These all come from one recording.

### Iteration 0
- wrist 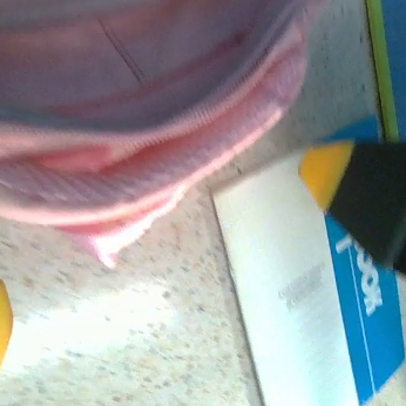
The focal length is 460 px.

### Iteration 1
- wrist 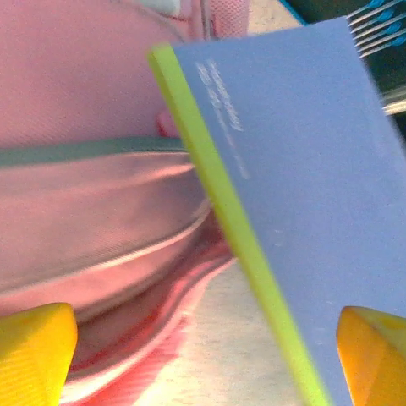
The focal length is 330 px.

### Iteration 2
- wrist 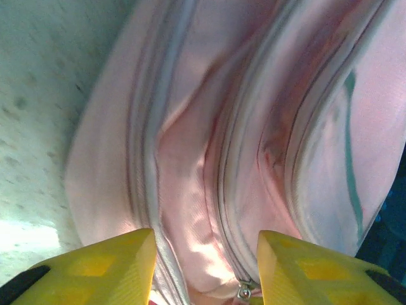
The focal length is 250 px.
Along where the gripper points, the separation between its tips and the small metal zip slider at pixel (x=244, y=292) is 2.9 centimeters.
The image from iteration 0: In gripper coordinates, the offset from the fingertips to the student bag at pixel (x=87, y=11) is 4.0 centimeters to the left, 4.3 centimeters up and 8.1 centimeters forward.
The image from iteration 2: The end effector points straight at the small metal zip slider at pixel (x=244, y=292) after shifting 2.4 centimeters to the right and 7.4 centimeters down.
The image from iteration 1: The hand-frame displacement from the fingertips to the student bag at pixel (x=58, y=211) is 6.8 centimeters to the left, 0.0 centimeters up and 6.4 centimeters forward.
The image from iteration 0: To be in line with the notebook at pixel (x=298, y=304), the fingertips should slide 5.4 centimeters to the right.
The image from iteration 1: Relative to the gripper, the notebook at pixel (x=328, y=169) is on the right.
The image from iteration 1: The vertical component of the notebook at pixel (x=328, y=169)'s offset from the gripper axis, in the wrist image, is 1.4 centimeters up.
